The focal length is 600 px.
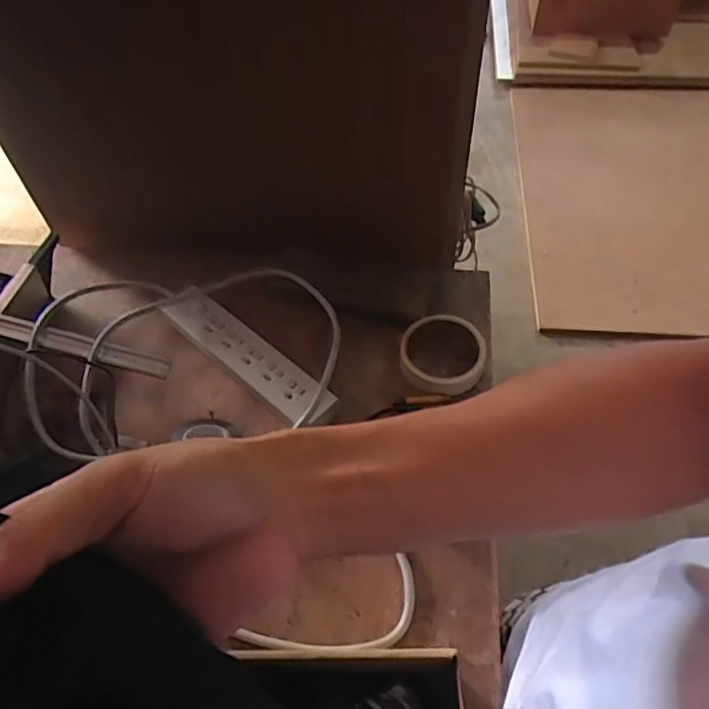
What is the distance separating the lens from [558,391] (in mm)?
299

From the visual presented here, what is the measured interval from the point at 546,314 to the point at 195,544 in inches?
67.59

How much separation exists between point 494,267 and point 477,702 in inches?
62.92

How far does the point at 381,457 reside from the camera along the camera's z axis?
0.275 m

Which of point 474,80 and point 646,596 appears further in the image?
point 474,80

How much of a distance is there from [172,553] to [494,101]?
2.778 meters

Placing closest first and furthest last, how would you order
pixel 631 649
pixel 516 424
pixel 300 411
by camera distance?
pixel 516 424, pixel 631 649, pixel 300 411

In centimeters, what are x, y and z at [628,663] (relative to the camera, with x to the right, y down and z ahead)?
(15.2, 17.2, 33.4)

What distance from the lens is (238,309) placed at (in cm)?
71.7

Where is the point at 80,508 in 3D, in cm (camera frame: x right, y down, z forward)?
(-9.1, 5.1, 19.9)

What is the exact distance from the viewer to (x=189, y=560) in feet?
0.743

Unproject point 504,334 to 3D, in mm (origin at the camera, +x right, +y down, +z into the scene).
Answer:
(435, -58, 1736)

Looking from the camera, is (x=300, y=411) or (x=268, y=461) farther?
(x=300, y=411)

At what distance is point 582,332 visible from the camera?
1.702 meters

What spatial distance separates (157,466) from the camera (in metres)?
0.215

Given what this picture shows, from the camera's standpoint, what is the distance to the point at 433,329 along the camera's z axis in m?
0.661

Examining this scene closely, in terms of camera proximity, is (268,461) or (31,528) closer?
(31,528)

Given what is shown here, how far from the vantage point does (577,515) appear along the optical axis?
30.3cm

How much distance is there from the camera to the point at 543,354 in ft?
5.630

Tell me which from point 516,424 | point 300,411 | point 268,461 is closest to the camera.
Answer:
point 268,461

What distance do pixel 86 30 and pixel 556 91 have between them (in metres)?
2.354

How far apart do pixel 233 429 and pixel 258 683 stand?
235mm

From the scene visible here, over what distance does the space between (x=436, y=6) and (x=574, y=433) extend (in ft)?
1.490
